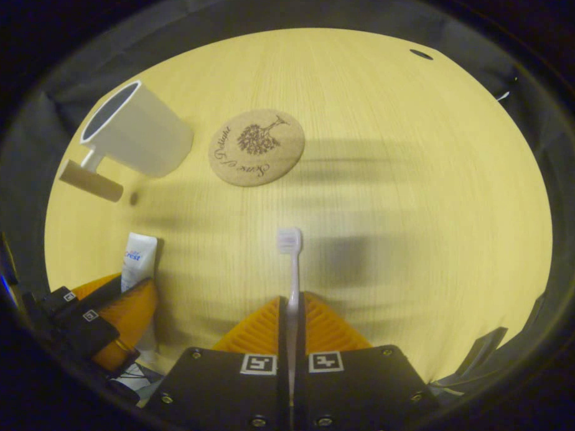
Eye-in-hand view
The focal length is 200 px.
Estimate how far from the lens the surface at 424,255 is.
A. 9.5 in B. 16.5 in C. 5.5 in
C
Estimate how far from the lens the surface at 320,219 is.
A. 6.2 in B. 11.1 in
A
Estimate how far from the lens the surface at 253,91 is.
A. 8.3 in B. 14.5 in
A
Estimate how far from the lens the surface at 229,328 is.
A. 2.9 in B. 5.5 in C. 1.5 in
B
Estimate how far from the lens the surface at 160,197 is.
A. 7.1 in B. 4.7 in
A
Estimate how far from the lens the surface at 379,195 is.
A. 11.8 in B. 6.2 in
B
